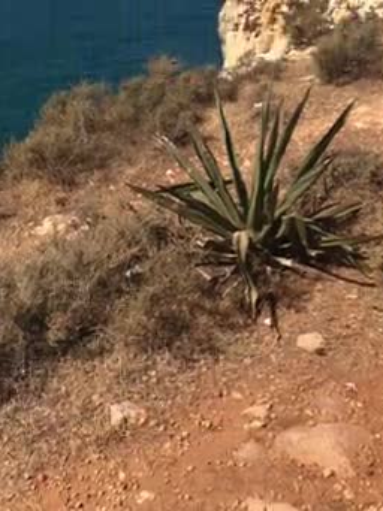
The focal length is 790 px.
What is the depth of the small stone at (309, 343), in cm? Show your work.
Edge pixels: (295, 342), (326, 342)
Physical size ≈ 17.6 cm
Apparent size = 326 - 295 = 31 px
Distance from the camera = focal length * physical size / apparent size = 790 * 17.6 / 31 = 448.5 cm
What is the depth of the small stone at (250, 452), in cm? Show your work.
Edge pixels: (234, 453), (263, 453)
Physical size ≈ 14.6 cm
Apparent size = 263 - 234 = 29 px
Distance from the camera = focal length * physical size / apparent size = 790 * 14.6 / 29 = 397.7 cm
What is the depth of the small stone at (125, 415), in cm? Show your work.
Edge pixels: (108, 414), (146, 411)
Physical size ≈ 19.7 cm
Apparent size = sqrt((146 - 108)^2 + (414 - 411)^2) = 38 px
Distance from the camera = focal length * physical size / apparent size = 790 * 19.7 / 38 = 409.6 cm
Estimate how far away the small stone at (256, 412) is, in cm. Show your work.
Edge pixels: (242, 413), (270, 411)
Physical size ≈ 14.6 cm
Apparent size = sqrt((270 - 242)^2 + (413 - 411)^2) = 28 px
Distance from the camera = focal length * physical size / apparent size = 790 * 14.6 / 28 = 411.9 cm
